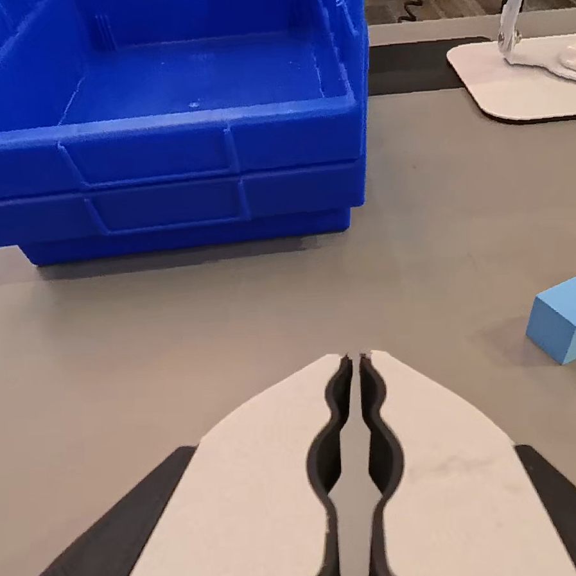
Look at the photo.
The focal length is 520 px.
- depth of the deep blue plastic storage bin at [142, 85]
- 45.9 centimetres.
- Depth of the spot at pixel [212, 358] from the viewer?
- 25.5 centimetres.
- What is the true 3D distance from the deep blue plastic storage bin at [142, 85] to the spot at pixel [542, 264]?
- 33.4 centimetres.
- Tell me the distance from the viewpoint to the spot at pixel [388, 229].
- 32.0 centimetres.
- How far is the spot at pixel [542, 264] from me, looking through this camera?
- 27.5 centimetres.
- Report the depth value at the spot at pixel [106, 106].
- 43.3 centimetres.
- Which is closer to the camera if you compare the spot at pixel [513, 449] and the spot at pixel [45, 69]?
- The spot at pixel [513, 449].
